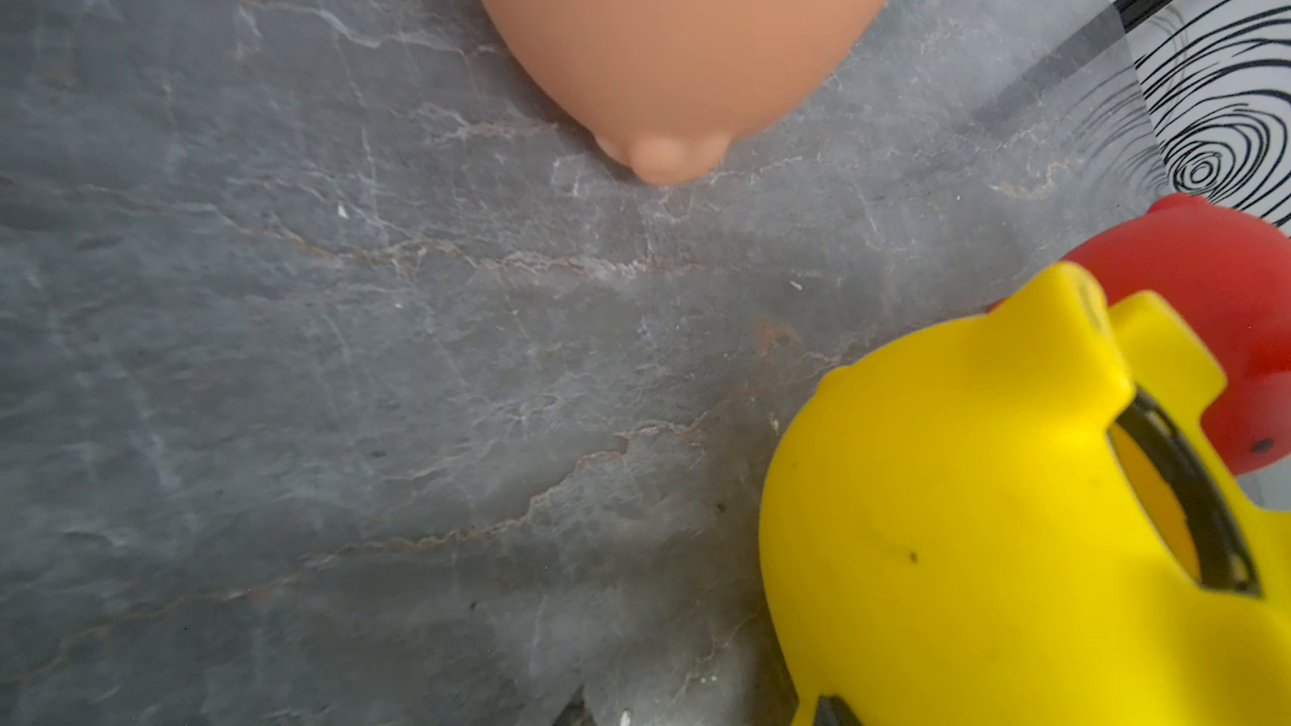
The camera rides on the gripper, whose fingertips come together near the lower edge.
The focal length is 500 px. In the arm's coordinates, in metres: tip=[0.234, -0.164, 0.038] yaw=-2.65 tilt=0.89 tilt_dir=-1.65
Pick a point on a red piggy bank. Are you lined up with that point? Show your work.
Red piggy bank: pixel (1211, 256)
Where the gripper would land if it went straight down: (629, 684)
Offset right in the image ~ 0.197 m
Offset up in the image ~ 0.133 m
Image right, in the arm's axes = (cos(yaw), sin(yaw)) = (cos(-2.65), sin(-2.65)) = (-0.882, -0.472)
Image up, in the arm's axes = (-sin(yaw), cos(yaw)) = (0.472, -0.882)
Move = offset right * image right + offset up * image up = 0.197 * (-0.882, -0.472) + 0.133 * (0.472, -0.882) = (-0.111, -0.210) m
Goal = tip + move = (0.234, -0.164) + (-0.111, -0.210) = (0.123, -0.374) m
Distance to move = sqrt((-0.111)**2 + (-0.210)**2) = 0.238 m
Lined up (within 0.02 m)? 0.238 >= 0.02, so no
